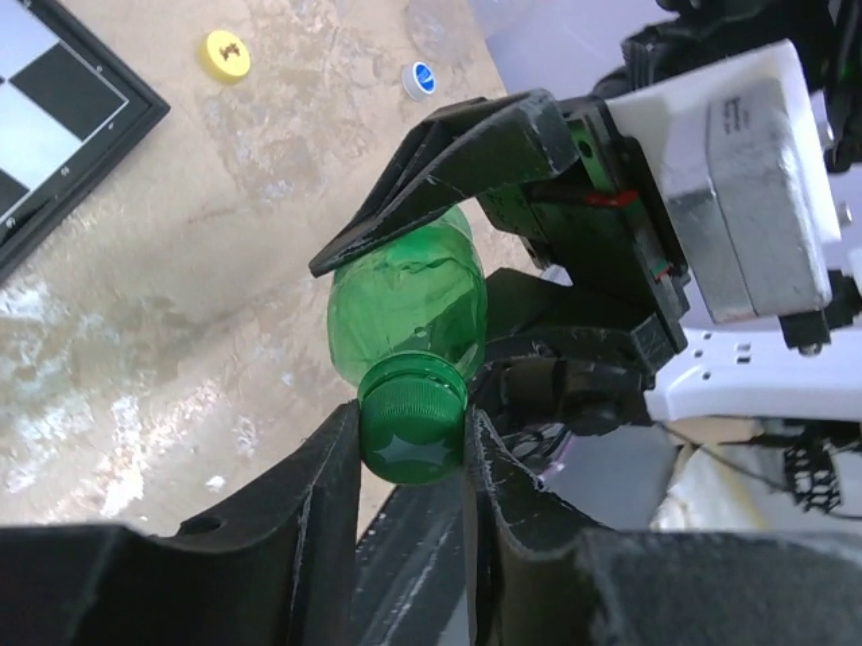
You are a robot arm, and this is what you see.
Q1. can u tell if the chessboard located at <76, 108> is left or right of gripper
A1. Left

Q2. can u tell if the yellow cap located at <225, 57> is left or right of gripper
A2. Left

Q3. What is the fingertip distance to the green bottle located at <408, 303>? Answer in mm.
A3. About 43 millimeters

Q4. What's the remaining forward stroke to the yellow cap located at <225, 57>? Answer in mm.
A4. About 267 millimeters

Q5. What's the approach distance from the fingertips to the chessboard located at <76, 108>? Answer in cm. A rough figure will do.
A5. About 17 centimeters

